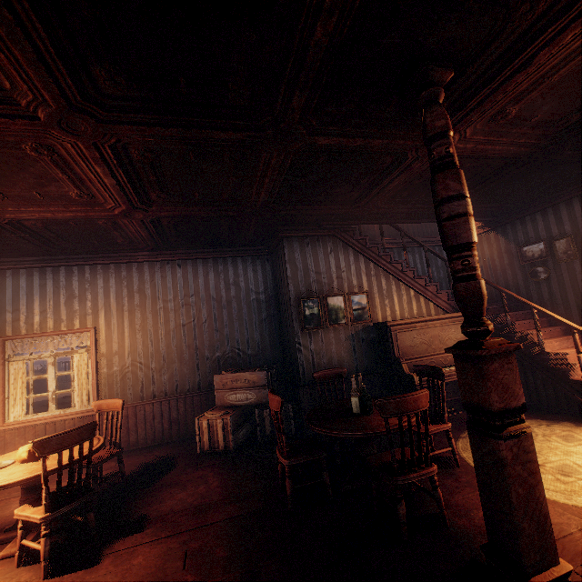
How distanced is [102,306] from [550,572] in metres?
7.05

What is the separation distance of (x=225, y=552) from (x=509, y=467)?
251 centimetres

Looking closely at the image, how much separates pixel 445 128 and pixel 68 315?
6.88m

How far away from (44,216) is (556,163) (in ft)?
25.2

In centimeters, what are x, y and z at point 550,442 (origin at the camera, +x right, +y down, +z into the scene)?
(349, 203, 391)

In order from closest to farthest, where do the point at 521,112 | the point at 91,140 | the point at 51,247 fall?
the point at 91,140 < the point at 521,112 < the point at 51,247

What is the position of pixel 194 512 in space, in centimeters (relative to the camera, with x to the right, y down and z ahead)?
(-112, 256, 336)

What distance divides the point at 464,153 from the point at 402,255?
14.1ft

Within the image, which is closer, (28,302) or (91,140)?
(91,140)

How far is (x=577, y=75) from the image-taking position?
2.72 metres

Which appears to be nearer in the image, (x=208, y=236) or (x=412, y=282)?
(x=208, y=236)

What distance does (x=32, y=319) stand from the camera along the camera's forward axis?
5.64m

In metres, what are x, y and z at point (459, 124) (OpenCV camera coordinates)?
(1.87, -1.85, 3.22)

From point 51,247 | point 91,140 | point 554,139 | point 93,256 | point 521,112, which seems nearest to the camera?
point 91,140

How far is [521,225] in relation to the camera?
656 centimetres

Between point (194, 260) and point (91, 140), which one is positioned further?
point (194, 260)

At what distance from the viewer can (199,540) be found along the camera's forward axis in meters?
2.88

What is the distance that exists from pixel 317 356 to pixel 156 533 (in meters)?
3.46

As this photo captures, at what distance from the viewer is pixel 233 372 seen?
5660mm

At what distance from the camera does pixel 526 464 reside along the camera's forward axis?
197 centimetres

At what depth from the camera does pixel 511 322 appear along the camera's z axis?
19.4 feet

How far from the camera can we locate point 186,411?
6.03 meters

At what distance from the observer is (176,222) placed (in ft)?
16.1
